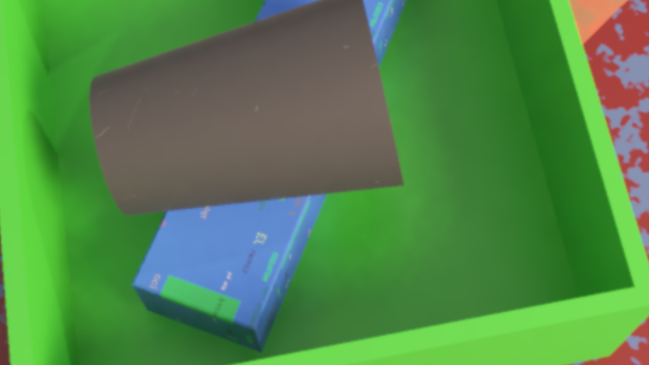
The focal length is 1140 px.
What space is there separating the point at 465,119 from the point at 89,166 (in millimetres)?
150

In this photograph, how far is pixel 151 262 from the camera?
40.2 centimetres

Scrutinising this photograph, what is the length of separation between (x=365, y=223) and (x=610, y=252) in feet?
0.339

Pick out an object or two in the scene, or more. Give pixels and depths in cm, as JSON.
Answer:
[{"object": "cup", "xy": [249, 114], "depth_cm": 37.3}]

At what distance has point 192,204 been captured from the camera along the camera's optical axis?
39.6 cm

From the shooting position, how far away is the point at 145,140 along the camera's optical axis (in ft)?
1.245

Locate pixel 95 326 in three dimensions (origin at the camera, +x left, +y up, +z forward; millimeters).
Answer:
(85, -53, 431)

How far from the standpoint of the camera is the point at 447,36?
18.60 inches

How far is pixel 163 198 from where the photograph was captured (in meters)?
0.391

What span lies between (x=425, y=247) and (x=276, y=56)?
0.353 feet

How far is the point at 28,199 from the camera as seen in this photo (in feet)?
1.267

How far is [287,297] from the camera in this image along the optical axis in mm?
433

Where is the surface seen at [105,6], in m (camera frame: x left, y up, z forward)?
(0.091, 0.073, 0.480)

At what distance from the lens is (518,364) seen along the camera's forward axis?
40.6 cm
